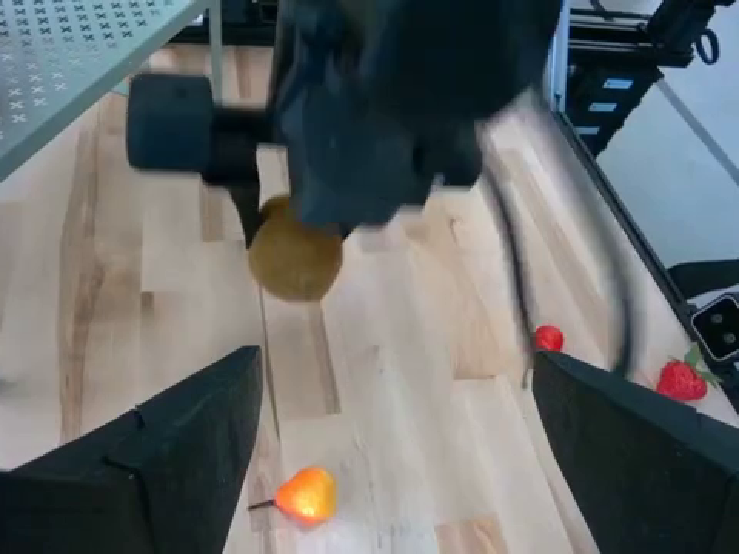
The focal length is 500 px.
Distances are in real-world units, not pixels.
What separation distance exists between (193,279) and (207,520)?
317mm

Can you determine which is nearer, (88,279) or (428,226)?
(88,279)

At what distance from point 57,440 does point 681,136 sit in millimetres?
2515

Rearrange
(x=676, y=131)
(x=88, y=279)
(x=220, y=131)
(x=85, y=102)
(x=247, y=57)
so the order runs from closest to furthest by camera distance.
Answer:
(x=220, y=131)
(x=85, y=102)
(x=88, y=279)
(x=247, y=57)
(x=676, y=131)

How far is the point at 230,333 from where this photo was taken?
1.159ft

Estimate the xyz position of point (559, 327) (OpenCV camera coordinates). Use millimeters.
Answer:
(157, 42, 415)

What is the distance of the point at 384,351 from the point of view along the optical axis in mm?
369

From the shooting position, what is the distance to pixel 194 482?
7.1cm

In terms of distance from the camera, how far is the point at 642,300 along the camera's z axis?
45.2cm

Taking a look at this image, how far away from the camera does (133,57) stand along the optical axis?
301 millimetres

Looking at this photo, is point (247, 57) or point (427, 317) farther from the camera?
point (247, 57)

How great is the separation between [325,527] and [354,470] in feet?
0.125

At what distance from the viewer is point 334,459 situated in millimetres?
318

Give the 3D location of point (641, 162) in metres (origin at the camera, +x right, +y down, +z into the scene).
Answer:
(1.073, -0.454, 1.996)

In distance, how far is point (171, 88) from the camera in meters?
0.233

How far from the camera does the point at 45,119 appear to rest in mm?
254

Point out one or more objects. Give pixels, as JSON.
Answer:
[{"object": "kiwi", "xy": [297, 260]}]

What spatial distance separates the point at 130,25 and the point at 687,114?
2.591m
